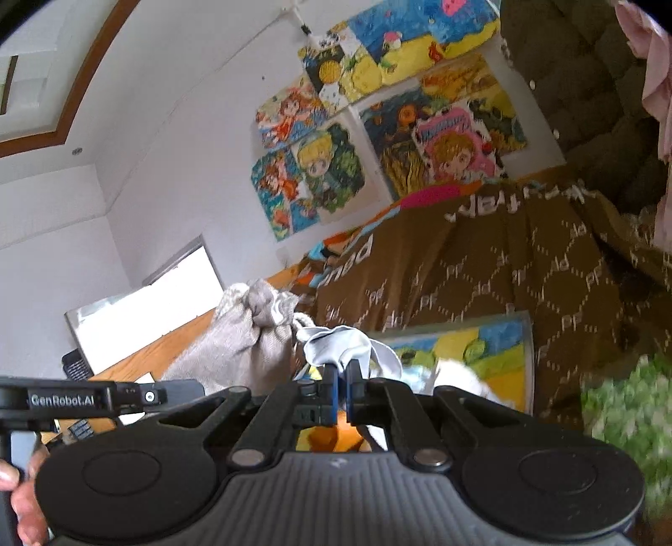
(1) Guess how far the white wall seen at (177, 139) is from the lens.
[A] 145.7cm
[B] 215.3cm
[C] 98.6cm
Solution: A
(2) Please estimate how far the pale grey cloth seen at (336, 347) lies from point (290, 127).
[A] 276.2cm
[B] 184.7cm
[C] 123.6cm
[D] 82.7cm
Solution: C
(3) Now determine: the pale grey cloth seen at (336, 347) or point (290, 127), which is farther from the camera?
[A] point (290, 127)
[B] the pale grey cloth seen at (336, 347)
Solution: A
(4) Depth reading at point (289, 289)?
[A] 223.6cm
[B] 62.3cm
[C] 146.0cm
[D] 95.4cm
Solution: D
(5) What's the z-distance of point (179, 295) from the camera?
[A] 193.6cm
[B] 92.7cm
[C] 134.0cm
[D] 64.2cm
Solution: A
(6) How far away from the viewer does point (131, 140) sit?
[A] 296.1cm
[B] 165.0cm
Solution: B
(7) Distance from point (179, 295) to the white wall seen at (177, 139)?
[A] 50.3cm
[B] 103.3cm
Solution: B
